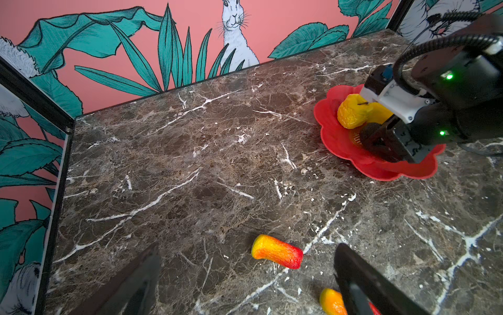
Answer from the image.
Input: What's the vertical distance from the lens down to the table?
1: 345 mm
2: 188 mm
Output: 1
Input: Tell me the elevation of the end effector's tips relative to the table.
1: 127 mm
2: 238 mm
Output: 2
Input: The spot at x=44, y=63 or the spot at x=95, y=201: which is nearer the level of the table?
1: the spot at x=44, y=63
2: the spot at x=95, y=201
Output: 2
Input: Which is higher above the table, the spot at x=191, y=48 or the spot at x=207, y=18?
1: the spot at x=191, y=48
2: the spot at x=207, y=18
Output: 2
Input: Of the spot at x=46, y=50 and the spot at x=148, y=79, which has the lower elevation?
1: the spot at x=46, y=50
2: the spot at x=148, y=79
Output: 2
